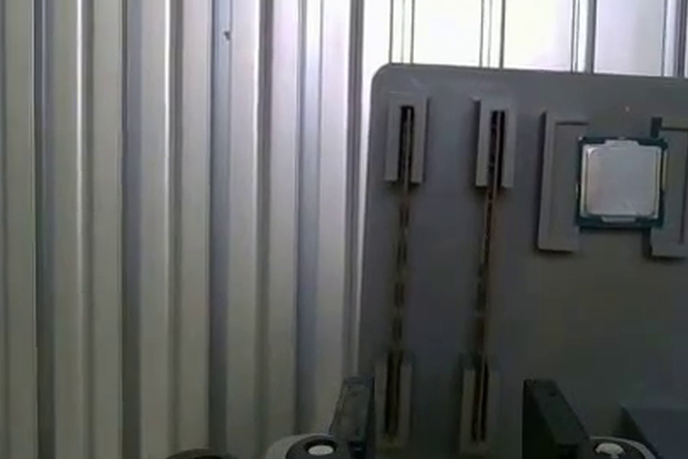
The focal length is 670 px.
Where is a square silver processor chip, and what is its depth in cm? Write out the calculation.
Location: (622, 175)
Opposite edges: (620, 224), (622, 139)
Size in pixels = √((622 − 620)² + (224 − 139)²) = 85 px
True size ≈ 3.5 cm
Distance = focal length × true size / size in pixels = 670 × 3.5 / 85 = 27.6 cm
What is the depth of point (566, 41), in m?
0.29
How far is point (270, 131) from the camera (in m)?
0.29
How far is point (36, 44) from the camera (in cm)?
29.4
